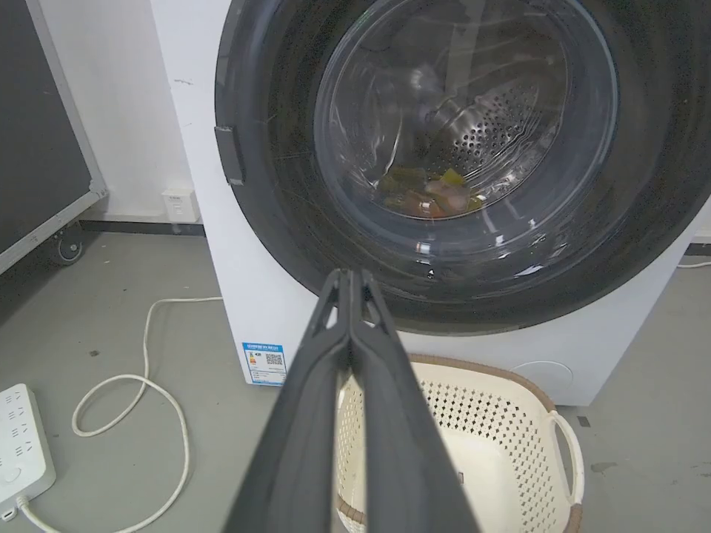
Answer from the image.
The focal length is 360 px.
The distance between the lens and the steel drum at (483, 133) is forty-one centimetres.
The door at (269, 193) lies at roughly forty-one centimetres from the camera.
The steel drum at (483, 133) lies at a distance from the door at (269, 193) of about twenty-five centimetres.
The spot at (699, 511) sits fifty-one centimetres from the camera.
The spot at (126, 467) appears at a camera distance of fifty-eight centimetres.
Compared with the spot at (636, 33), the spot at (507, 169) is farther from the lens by fourteen centimetres.
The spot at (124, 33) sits eighty-three centimetres from the camera.
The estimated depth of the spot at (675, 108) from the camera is thirty-one centimetres.
